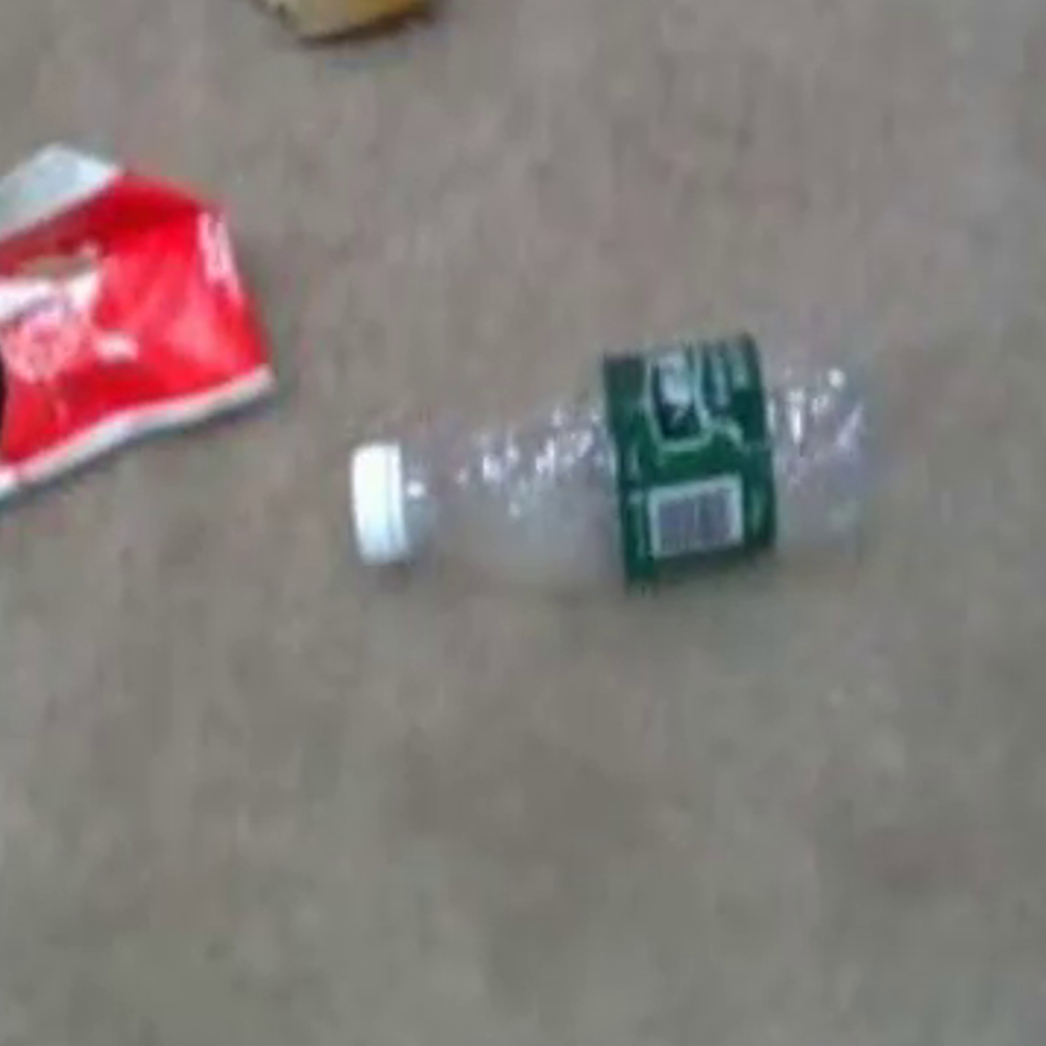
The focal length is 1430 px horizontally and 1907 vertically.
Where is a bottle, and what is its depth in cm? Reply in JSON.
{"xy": [716, 455], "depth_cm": 47.5}
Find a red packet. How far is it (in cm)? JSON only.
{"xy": [101, 279], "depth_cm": 55.4}
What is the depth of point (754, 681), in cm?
49.3
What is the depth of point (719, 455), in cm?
47.5
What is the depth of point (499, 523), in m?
0.509
